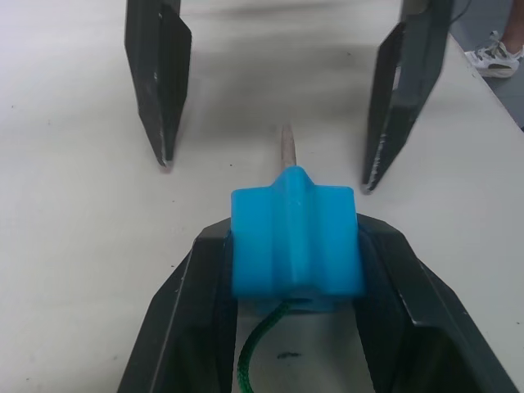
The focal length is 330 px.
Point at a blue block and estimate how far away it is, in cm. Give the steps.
Location: (295, 229)
Edge pixels: (295, 166), (298, 299)
Span in pixels = sqrt((298 - 295)^2 + (299 - 166)^2) = 133 px
True span: about 3.1 cm
Depth = focal length * true span / span in pixels = 330 * 3.1 / 133 = 7.7 cm
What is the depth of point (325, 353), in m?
0.08
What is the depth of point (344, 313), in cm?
8.6
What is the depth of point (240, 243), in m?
0.08
